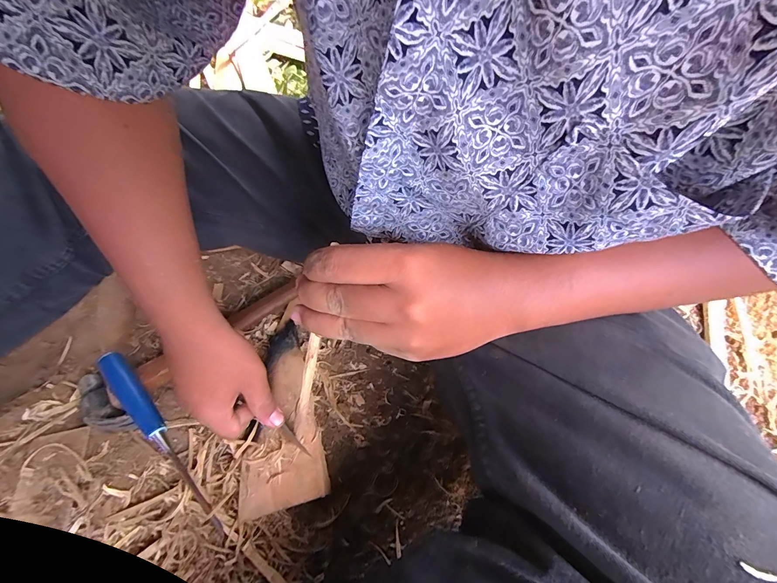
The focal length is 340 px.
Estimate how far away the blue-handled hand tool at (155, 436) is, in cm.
36.1
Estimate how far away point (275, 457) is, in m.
0.378
